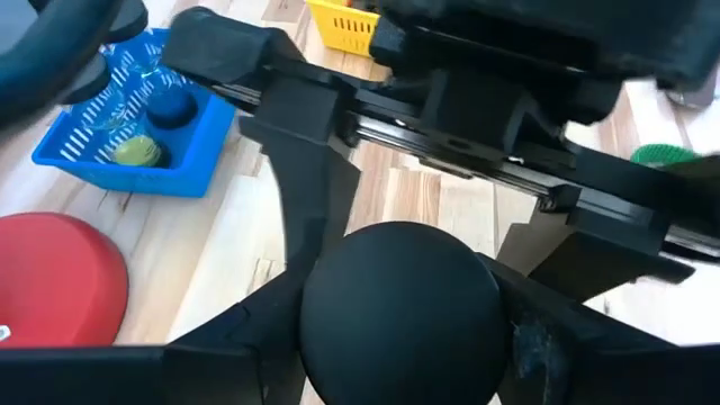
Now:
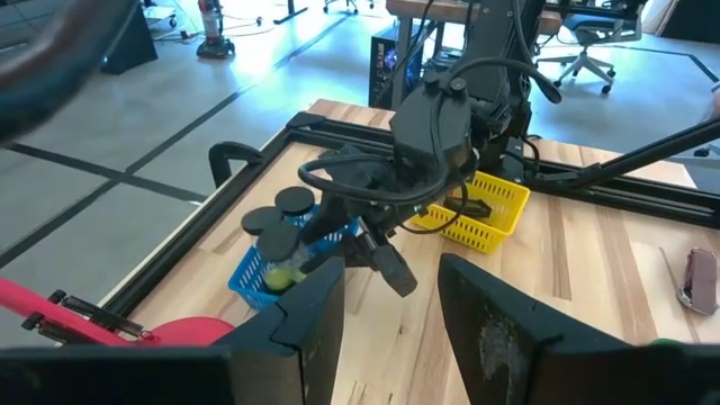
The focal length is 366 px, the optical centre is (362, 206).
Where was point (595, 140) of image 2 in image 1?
out of view
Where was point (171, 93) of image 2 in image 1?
out of view
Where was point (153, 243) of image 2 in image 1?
hidden
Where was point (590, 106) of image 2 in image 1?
out of view
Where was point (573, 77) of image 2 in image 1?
out of view
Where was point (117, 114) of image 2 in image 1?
out of view
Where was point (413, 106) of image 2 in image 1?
moved
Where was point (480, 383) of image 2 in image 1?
on the gripper
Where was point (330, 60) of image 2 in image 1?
out of view
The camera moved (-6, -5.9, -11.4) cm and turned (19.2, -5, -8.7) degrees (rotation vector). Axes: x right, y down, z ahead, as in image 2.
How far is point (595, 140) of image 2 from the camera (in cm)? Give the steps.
In image 1: out of view, so can't triangulate
Depth by eye ≈ 239.7 cm
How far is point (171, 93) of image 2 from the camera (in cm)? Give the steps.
In image 1: out of view, so can't triangulate
Depth by eye ≈ 281.8 cm
